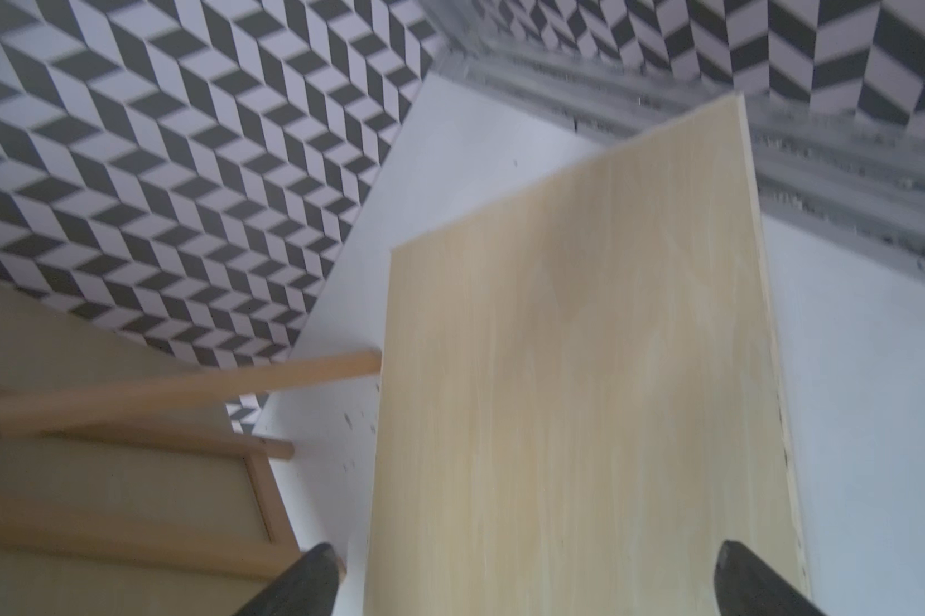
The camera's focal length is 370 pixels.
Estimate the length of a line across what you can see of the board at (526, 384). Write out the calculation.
Physical size ≈ 27.4 cm
Edges: (382, 386), (778, 381)
Apparent size = √((778 − 382)² + (386 − 381)²) = 396 px
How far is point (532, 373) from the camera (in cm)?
24.1
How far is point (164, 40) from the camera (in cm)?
30.4
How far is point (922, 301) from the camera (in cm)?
15.3
